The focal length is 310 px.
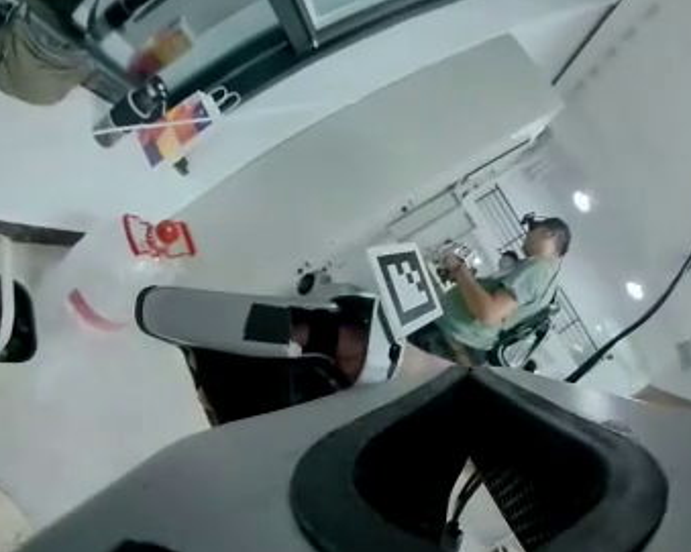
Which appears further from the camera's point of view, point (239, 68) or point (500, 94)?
point (239, 68)

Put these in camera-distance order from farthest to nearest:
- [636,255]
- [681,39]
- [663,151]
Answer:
1. [636,255]
2. [663,151]
3. [681,39]

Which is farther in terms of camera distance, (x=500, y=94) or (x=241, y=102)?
(x=241, y=102)

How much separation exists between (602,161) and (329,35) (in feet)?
8.080

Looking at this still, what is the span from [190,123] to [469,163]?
991 millimetres

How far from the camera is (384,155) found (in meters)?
1.027

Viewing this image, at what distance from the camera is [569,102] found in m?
1.851

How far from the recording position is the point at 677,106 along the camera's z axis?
921 millimetres

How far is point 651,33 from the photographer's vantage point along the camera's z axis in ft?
2.619

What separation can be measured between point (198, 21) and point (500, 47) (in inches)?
50.23

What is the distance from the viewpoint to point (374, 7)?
924mm

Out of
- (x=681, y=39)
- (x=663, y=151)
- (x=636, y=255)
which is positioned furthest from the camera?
(x=636, y=255)

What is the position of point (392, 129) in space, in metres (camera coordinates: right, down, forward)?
(0.145, -0.520, 1.014)

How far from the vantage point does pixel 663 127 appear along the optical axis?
3.642 feet

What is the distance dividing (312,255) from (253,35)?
92.3cm

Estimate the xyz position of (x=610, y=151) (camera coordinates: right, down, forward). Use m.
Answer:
(2.100, -0.978, 1.725)

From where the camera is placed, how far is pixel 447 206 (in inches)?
50.46

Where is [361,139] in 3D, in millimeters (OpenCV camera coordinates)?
(39, -481, 1040)

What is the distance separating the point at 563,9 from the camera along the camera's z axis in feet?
2.679

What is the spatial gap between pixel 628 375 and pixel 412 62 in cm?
465.1

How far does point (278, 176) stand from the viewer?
43.79 inches

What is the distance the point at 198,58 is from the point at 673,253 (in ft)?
11.383
